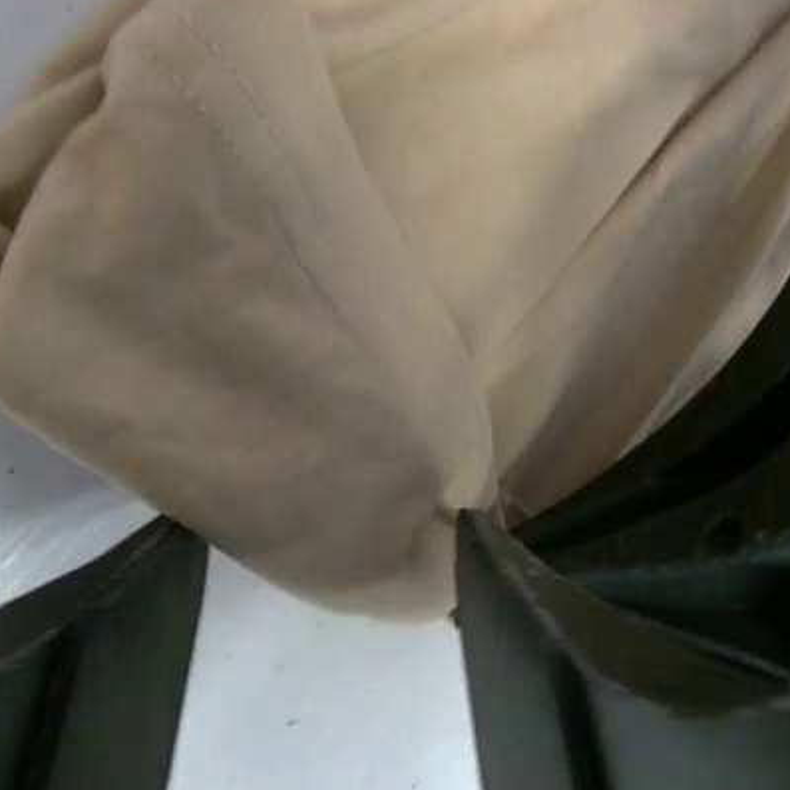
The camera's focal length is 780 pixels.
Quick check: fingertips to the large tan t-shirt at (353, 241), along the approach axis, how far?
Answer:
4.1 centimetres.
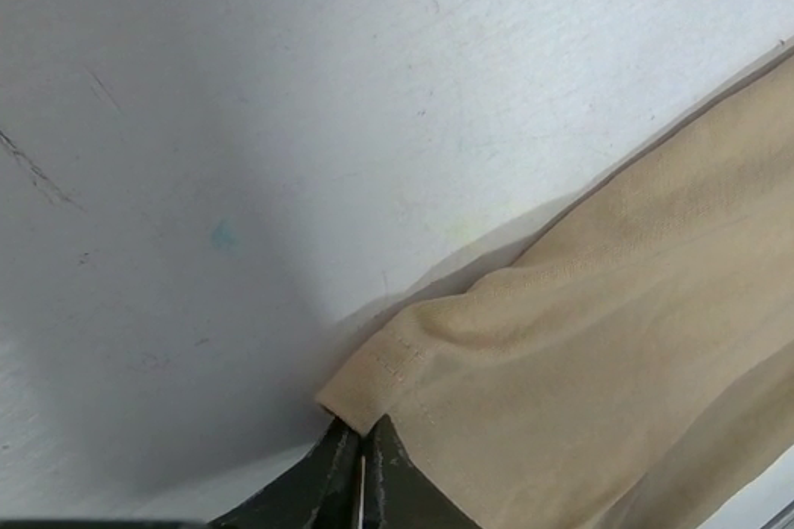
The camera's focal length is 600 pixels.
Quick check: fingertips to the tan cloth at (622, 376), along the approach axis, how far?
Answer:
3.7 centimetres.
